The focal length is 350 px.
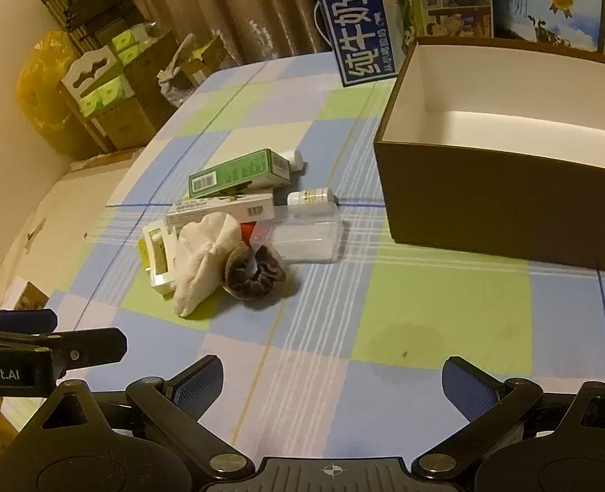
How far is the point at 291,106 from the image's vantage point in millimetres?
583

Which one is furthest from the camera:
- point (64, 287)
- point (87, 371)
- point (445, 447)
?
point (64, 287)

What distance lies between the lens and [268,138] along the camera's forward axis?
1.759 ft

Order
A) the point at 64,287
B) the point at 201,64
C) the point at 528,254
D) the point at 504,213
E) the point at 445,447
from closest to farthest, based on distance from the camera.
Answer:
the point at 445,447 < the point at 504,213 < the point at 528,254 < the point at 64,287 < the point at 201,64

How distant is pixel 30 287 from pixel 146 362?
663 millimetres

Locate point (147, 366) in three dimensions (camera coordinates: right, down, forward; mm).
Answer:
(-166, 122, 336)

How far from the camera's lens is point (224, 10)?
1.525 metres

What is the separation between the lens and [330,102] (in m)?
0.552

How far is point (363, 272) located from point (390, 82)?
1.247 feet

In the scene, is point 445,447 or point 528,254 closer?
point 445,447

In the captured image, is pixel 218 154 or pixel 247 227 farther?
pixel 218 154

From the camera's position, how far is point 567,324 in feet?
0.770

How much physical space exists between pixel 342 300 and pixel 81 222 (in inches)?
48.97

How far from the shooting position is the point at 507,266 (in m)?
0.289

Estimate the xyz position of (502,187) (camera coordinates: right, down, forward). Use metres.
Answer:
(0.149, -0.047, 0.237)

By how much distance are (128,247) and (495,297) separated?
0.469m

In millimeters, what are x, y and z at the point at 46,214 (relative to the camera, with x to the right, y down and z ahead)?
(-1212, -172, 1369)

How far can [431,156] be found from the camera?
24.6 centimetres

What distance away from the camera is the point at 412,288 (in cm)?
30.6

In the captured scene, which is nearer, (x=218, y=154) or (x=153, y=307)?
(x=153, y=307)

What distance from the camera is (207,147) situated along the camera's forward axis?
22.80 inches

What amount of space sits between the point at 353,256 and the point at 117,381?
11.39 inches

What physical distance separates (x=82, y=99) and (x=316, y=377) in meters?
1.442
